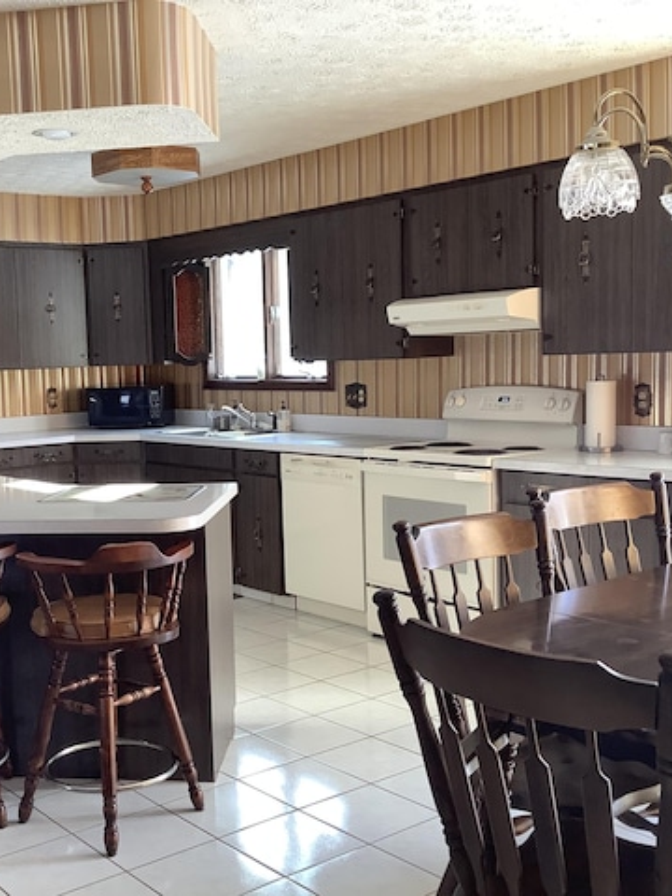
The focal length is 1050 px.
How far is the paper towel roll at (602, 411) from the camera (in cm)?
448.0
